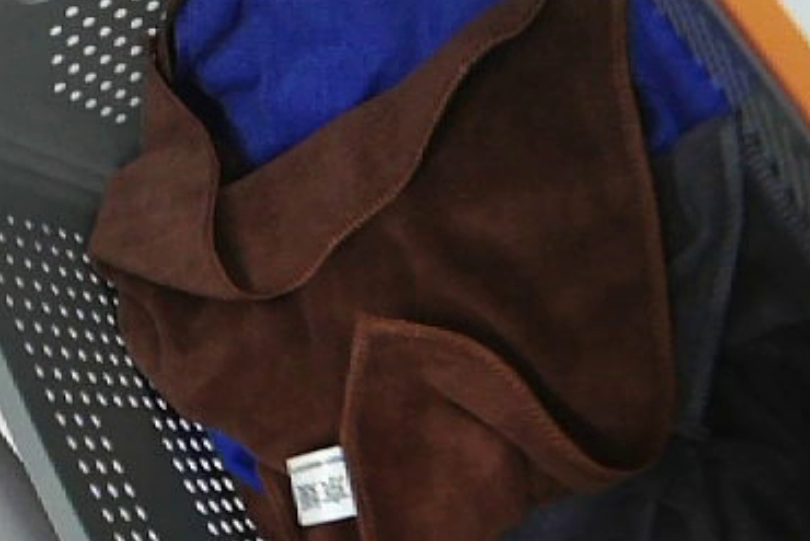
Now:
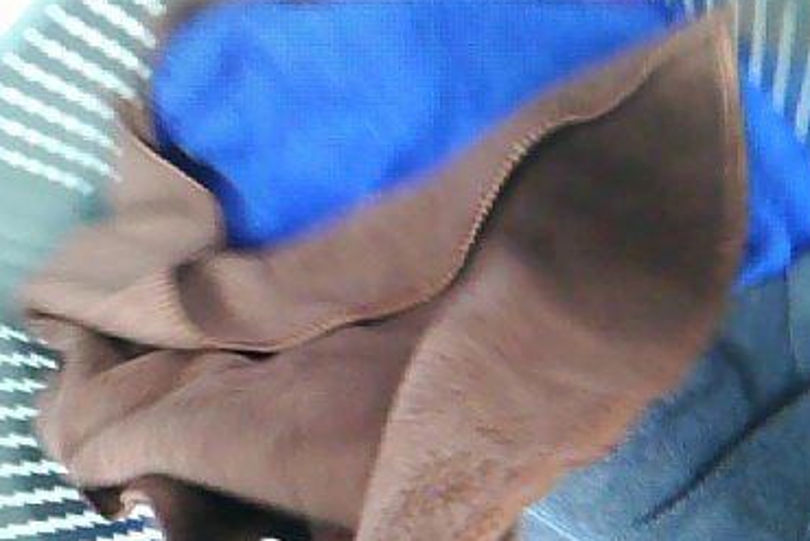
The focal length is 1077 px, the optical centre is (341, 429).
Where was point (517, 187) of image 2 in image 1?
[465, 94]
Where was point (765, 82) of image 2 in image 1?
out of view
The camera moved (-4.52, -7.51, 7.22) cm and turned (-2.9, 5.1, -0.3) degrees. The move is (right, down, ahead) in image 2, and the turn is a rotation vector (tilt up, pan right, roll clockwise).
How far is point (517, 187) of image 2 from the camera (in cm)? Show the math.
In image 1: (465, 94)
Lens distortion: small
Corrected for the turn = (465, 94) rotated by (2.9, -5.1, 0.3) degrees = (372, 36)
Parallax in y = 36 - 187 = -151 px
Pixels from centre = 36 - 429 = -393 px
Depth = (focal length * move down - pixels from centre * move ahead) / parallax = (1077 * (-7.51) - (-393) * 7.22) / (-151) = (-8088.27 - (-2837.46)) / (-151) = -5250.81 / (-151) = 34.8 cm
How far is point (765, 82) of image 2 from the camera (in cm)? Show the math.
In image 1: out of view, so can't triangulate
Depth ~ 30.5 cm
